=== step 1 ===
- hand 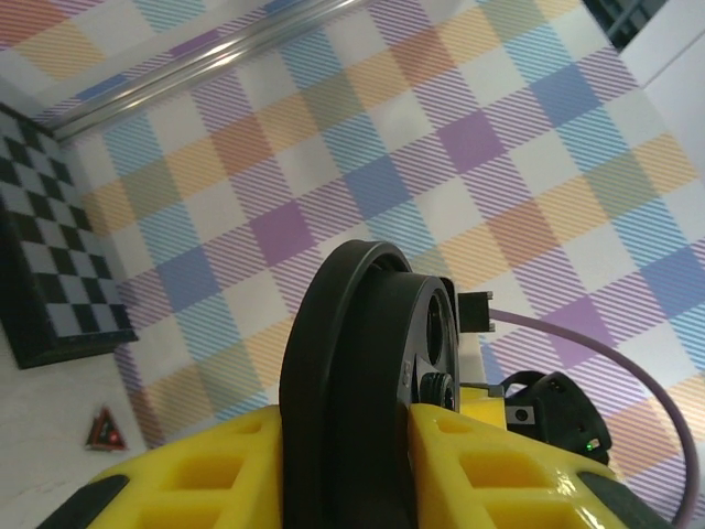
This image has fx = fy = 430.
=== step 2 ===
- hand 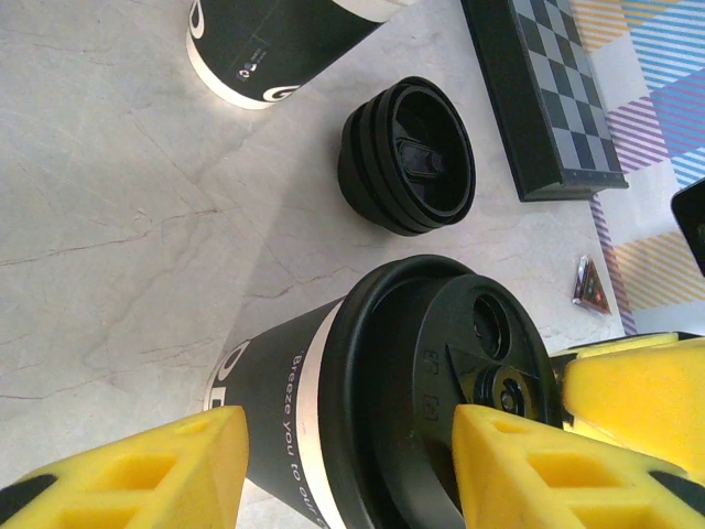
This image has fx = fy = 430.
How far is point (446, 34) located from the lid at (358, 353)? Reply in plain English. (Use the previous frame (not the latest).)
Looks like 814 mm.
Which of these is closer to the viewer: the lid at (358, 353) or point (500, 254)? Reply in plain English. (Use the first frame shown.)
The closer one is the lid at (358, 353).
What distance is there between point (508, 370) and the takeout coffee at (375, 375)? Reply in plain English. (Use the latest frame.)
Estimated: 39 mm.
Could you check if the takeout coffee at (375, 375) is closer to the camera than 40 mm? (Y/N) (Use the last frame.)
N
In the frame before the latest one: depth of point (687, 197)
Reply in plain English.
Depth: 681 mm.
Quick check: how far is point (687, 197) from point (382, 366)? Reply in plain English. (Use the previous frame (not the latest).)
Best guess: 813 mm.
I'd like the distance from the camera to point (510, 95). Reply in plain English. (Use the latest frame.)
411 mm from the camera.
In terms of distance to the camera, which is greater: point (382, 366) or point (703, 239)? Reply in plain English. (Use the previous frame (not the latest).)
It's point (703, 239).
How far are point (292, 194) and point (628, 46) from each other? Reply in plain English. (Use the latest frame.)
The distance is about 557 mm.
